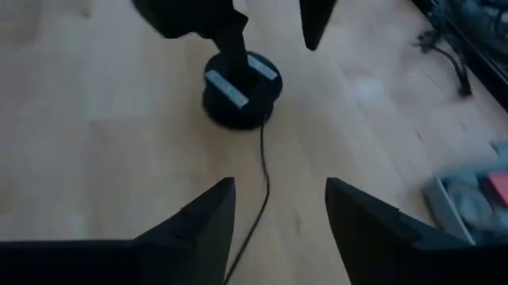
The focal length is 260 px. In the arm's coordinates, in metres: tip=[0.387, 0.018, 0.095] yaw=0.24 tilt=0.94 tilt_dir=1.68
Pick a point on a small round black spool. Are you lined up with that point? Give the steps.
Small round black spool: pixel (246, 118)
Spot straight below the gripper: (247, 237)
Gap right in the picture ≈ -0.007 m
Gap up in the picture ≈ 0.093 m
Picture right, in the arm's axes = (cos(yaw), sin(yaw)) = (cos(0.24), sin(0.24)) = (0.971, 0.238)
Picture up, in the arm's axes = (-sin(yaw), cos(yaw)) = (-0.238, 0.971)
Move = gap right * picture right + gap up * picture up = -0.007 * (0.971, 0.238) + 0.093 * (-0.238, 0.971) = (-0.029, 0.089) m
New position = tip + move = (0.387, 0.018) + (-0.029, 0.089) = (0.358, 0.107) m
Distance to move = sqrt((-0.029)^2 + 0.089^2) = 0.094 m
Lined up (within 0.02 m)? 0.094 >= 0.02, so no
